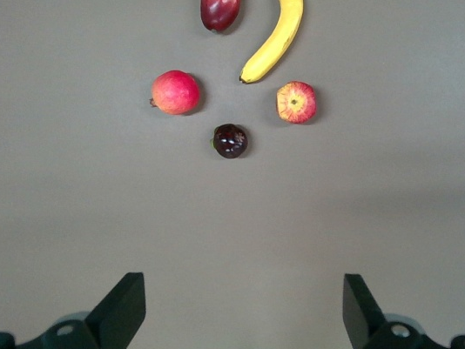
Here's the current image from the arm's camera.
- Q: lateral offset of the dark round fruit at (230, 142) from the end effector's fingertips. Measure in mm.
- 49 mm left
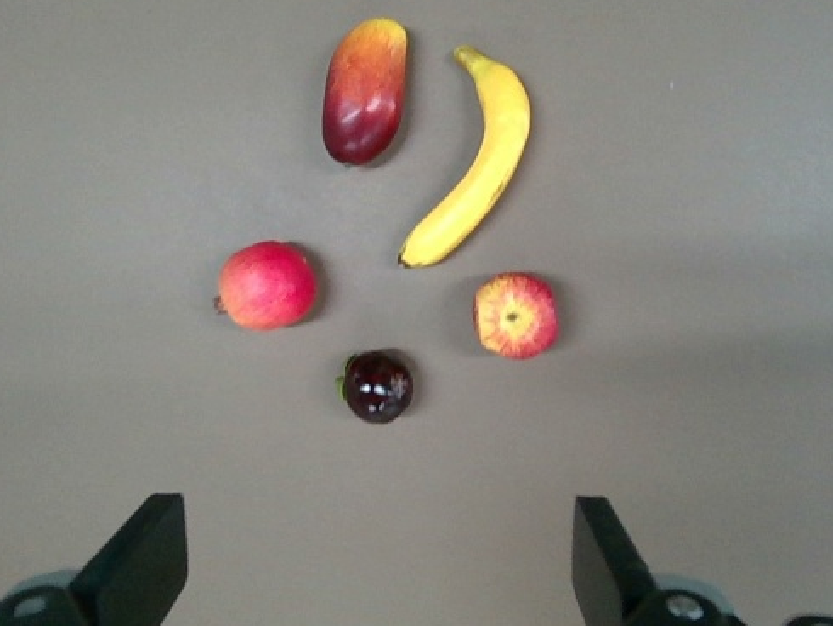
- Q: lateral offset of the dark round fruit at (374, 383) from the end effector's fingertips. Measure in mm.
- 28 mm left
